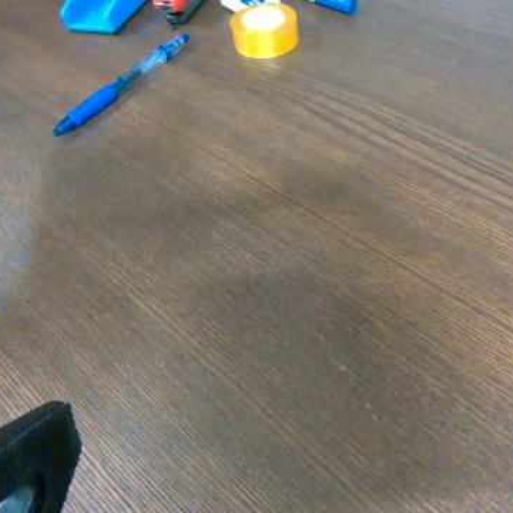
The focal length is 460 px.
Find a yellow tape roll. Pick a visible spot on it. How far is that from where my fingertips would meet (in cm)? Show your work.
Where the fingertips would meet: at (298, 424), depth ≈ 9.5 cm
Yellow tape roll: at (264, 23), depth ≈ 37.3 cm
Forward = object depth - fingertip depth = 37.3 - 9.5 = 27.8 cm
Right of the fingertips ≈ -2.8 cm
Down from the fingertips ≈ -22.2 cm
Straight-line distance = √(forward² + right² + down²) = √(27.8² + (-2.8)² + (-22.2)²) = 35.7 cm
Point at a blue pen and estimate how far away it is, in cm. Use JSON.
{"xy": [109, 93], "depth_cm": 35.0}
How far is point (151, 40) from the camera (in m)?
0.409
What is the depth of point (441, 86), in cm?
33.4
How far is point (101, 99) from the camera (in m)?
0.346
